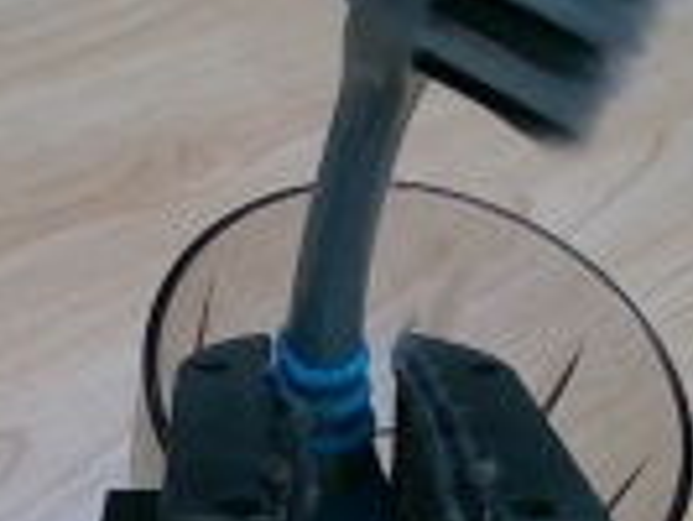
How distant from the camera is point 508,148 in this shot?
1.181 ft

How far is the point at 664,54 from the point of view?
41.4 cm

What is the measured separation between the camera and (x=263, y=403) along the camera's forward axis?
0.094 m

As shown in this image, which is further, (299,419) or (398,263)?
(398,263)

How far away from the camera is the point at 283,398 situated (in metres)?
0.096

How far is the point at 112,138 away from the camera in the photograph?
1.059 feet

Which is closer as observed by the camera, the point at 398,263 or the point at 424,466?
the point at 424,466

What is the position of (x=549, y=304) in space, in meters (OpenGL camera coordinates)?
(0.032, -0.008, -0.187)

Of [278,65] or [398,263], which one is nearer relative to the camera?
[398,263]

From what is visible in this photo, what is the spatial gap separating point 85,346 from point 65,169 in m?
0.062

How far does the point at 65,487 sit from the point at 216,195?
0.339 ft

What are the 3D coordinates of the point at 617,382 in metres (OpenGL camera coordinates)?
(0.041, -0.019, -0.179)

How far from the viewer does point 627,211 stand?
35.2 centimetres

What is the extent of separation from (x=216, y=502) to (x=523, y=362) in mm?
123

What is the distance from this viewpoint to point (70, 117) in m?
0.325

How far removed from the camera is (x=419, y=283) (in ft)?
0.628

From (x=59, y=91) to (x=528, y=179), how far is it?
142mm

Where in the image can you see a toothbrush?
(367,138)
